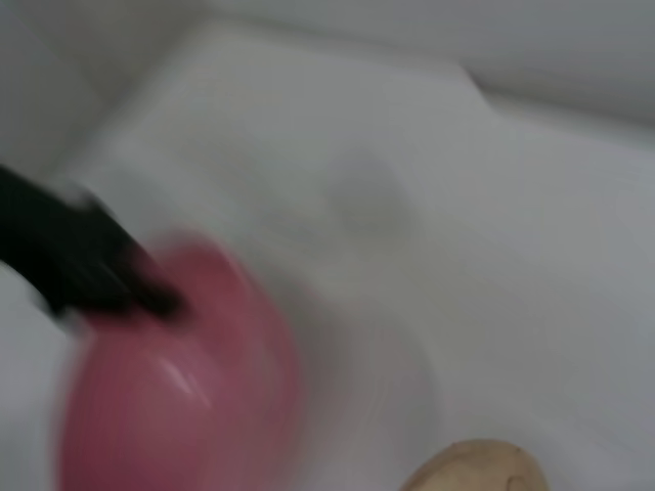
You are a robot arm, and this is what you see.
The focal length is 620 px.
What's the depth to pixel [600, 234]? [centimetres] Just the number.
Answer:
34.8
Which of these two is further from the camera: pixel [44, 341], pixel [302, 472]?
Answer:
pixel [44, 341]
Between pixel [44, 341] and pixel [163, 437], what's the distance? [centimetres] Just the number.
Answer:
20.2
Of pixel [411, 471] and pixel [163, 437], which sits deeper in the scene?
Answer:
pixel [163, 437]
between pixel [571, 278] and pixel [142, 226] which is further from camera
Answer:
pixel [142, 226]
